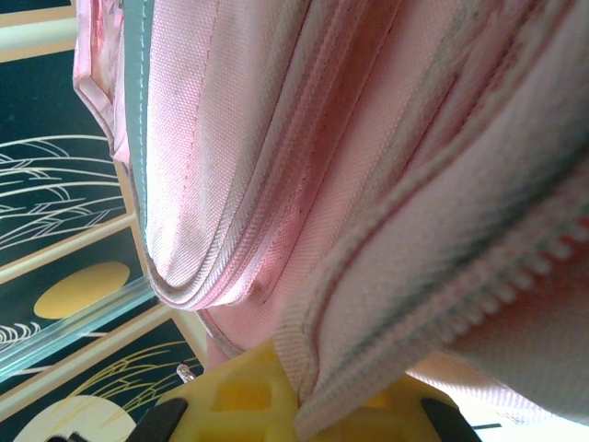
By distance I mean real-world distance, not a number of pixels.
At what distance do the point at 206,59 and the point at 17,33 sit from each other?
371mm

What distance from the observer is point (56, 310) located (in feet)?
2.33

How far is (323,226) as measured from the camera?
3.14 inches

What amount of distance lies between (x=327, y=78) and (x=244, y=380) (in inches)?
2.34

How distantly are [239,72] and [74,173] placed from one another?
1.666 ft

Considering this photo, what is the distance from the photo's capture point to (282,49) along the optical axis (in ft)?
0.21

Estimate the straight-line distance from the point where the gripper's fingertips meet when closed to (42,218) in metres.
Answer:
0.56

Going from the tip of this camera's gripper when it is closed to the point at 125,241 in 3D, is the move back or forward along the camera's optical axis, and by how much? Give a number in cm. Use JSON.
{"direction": "forward", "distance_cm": 59.4}

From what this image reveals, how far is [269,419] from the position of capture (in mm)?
57

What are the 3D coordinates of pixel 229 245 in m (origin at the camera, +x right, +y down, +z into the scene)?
(-0.016, 0.005, 0.091)

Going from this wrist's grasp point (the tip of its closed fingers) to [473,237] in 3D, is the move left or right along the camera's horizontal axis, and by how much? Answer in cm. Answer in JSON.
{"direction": "right", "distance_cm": 1.9}

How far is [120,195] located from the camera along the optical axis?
584 mm

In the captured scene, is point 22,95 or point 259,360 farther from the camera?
point 22,95

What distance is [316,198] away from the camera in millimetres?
81

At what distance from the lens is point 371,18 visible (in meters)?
0.06

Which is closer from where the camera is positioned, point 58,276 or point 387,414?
point 387,414

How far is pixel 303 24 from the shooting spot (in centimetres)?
6.3

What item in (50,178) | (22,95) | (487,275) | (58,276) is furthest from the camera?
(58,276)

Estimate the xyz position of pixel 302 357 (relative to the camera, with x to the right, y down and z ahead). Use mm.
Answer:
(1, 22, 59)

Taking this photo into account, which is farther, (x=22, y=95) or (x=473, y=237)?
(x=22, y=95)

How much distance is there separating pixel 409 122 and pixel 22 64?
0.43m

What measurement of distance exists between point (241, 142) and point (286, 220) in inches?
0.82

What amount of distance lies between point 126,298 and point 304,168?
849 mm

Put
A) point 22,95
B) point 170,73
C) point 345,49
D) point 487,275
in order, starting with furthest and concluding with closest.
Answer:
point 22,95
point 170,73
point 345,49
point 487,275

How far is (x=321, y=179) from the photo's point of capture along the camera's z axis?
0.08 m

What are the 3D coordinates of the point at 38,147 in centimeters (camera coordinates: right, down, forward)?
(-30.5, -9.2, 42.9)

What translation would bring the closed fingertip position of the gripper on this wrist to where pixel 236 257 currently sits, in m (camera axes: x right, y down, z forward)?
(-0.017, -0.026, 0.001)
